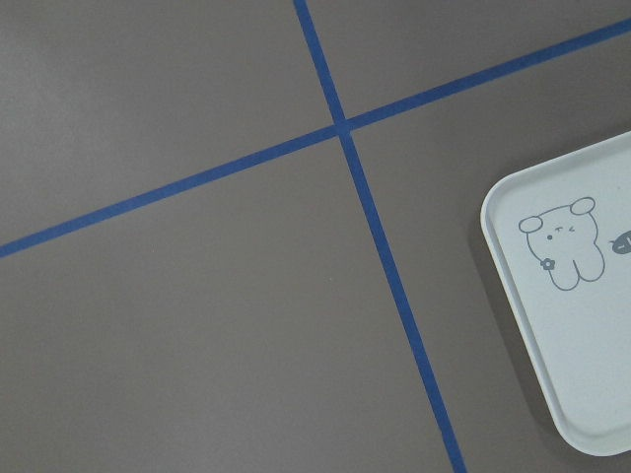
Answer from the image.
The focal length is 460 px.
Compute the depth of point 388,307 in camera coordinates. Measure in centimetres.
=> 36.3
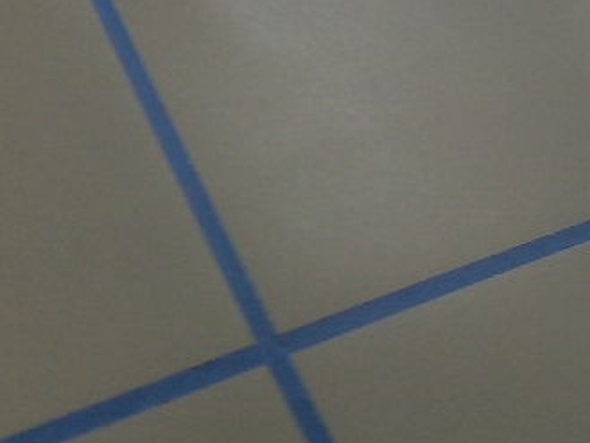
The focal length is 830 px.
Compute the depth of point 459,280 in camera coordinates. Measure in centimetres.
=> 36.1
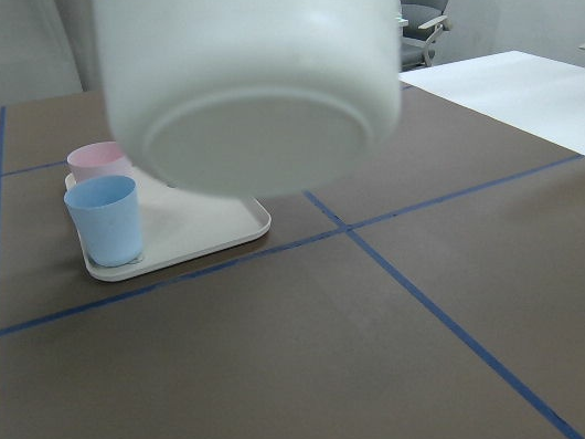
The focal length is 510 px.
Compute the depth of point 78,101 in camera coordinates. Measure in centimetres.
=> 111.0
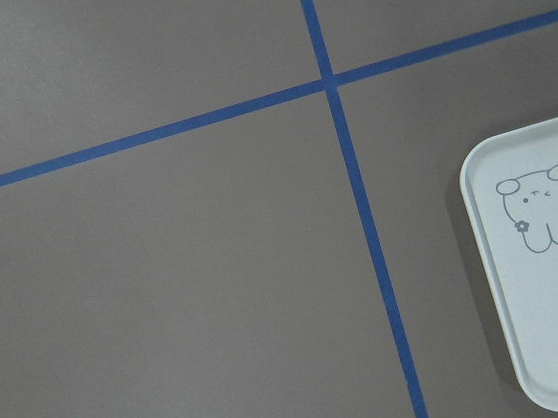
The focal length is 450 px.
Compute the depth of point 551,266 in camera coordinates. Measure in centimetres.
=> 34.8
